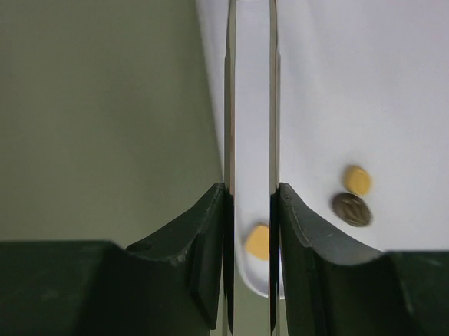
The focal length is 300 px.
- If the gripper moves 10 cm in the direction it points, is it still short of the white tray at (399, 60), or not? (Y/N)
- Y
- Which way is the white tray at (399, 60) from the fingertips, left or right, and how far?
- right: 12.3 cm
